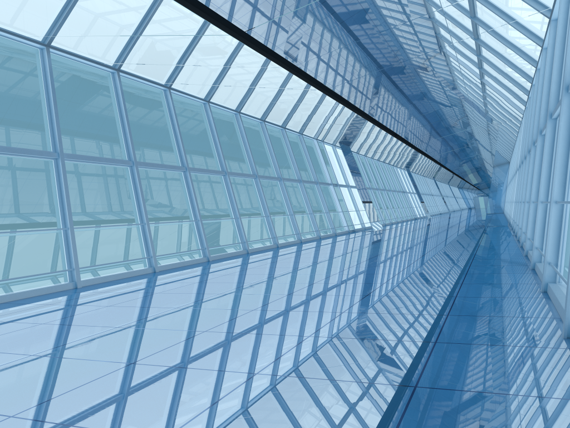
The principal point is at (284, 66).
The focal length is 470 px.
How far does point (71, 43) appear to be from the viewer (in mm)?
8965

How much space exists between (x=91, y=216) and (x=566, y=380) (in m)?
49.3

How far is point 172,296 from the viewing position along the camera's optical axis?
20.8ft

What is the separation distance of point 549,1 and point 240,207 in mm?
31767

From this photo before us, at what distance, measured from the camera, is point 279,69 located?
29.4 ft

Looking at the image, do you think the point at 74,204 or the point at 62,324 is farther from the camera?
the point at 74,204

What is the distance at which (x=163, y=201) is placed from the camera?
4197 cm

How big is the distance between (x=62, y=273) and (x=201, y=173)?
4110 centimetres

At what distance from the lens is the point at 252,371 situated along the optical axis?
3094 mm

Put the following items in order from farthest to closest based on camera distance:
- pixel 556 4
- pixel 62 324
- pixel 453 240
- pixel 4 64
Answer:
pixel 4 64 > pixel 453 240 > pixel 556 4 > pixel 62 324

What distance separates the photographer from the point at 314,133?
20.7 m

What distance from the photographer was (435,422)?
2.22m

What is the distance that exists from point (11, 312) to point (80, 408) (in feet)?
13.2

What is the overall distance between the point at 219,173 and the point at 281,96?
3.38 metres

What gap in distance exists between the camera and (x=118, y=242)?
43.4m

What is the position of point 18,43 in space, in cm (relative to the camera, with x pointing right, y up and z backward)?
(-3049, 266, -5395)

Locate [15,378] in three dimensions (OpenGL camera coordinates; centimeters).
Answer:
(-184, -213, -322)

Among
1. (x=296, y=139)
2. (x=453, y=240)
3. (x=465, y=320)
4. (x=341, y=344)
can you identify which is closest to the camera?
(x=341, y=344)

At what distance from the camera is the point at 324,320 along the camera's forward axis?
4445mm

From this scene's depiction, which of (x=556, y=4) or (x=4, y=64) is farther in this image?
(x=4, y=64)

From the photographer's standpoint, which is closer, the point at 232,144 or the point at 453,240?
the point at 453,240

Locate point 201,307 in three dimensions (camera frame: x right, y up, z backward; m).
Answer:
(-0.96, -2.76, -5.40)

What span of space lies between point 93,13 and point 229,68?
319cm
